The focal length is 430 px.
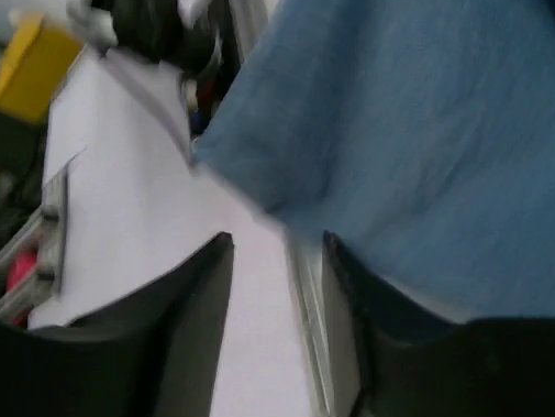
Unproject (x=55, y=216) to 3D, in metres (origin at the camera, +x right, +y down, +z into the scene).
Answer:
(-0.390, 0.013, 0.769)

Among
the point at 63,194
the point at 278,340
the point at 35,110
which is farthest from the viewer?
the point at 35,110

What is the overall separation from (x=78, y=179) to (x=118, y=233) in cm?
22.5

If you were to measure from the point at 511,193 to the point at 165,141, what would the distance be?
0.435 m

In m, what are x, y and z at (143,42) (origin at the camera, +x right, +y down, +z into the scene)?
(-0.127, -0.157, 0.406)

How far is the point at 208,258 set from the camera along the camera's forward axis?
4.55 inches

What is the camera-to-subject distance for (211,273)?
0.356 feet

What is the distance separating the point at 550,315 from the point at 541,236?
0.042m

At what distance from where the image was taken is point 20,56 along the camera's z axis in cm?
297.2

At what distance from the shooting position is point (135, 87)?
67.1cm

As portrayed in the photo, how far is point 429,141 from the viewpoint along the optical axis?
0.284 meters

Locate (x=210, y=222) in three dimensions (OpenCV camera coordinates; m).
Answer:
(-0.069, 0.015, 0.452)

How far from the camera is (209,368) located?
0.363 ft

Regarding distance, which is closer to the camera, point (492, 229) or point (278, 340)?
point (492, 229)

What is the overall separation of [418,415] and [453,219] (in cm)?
23.7

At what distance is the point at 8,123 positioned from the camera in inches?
93.95

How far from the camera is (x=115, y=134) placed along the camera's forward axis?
68.9cm

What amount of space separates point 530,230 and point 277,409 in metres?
0.225

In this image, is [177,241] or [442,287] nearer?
[442,287]

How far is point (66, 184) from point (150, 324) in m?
0.823

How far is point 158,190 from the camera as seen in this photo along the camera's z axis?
54.8cm

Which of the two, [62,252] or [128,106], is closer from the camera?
[128,106]

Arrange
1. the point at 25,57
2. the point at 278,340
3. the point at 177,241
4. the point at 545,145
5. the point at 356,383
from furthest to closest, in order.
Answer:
the point at 25,57 → the point at 177,241 → the point at 278,340 → the point at 545,145 → the point at 356,383
